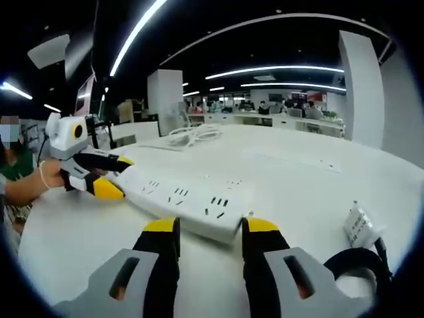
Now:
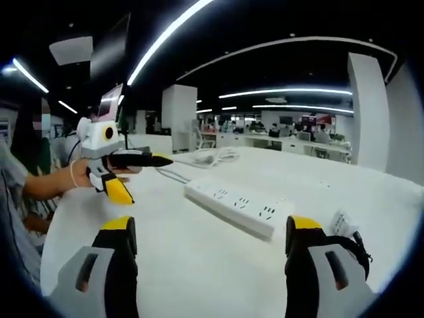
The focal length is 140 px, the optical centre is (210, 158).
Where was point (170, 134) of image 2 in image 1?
[157, 119]
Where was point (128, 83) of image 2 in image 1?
[111, 74]
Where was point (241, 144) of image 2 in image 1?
[230, 122]
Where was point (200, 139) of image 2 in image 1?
[187, 121]
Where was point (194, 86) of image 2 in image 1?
[179, 69]
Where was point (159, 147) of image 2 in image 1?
[143, 134]
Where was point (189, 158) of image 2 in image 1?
[165, 140]
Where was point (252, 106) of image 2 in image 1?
[240, 85]
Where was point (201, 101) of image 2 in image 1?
[187, 83]
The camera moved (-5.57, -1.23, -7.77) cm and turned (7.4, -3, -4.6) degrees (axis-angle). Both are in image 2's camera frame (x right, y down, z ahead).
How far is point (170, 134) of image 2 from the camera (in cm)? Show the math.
Match in image 1: (157, 119)
Lens distortion: too large to triangulate
Depth: about 452.2 cm
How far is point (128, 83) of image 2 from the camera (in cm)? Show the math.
Match in image 1: (111, 74)
Lens distortion: too large to triangulate
Depth: about 377.5 cm
